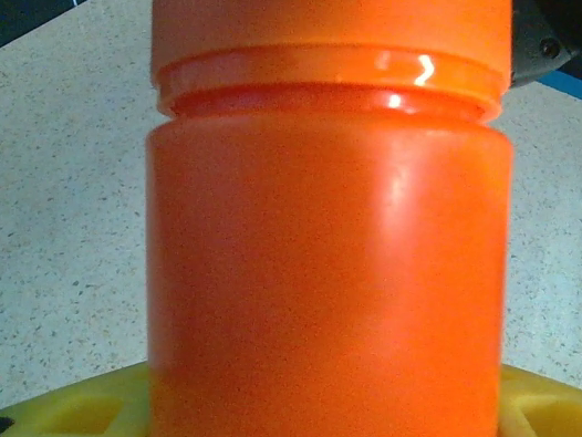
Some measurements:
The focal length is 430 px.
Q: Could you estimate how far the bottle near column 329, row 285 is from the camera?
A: Roughly 4.8 cm from the viewpoint.
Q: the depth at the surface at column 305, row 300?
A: I'd say 4.8 cm.
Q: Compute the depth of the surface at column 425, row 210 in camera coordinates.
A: Approximately 4.8 cm.
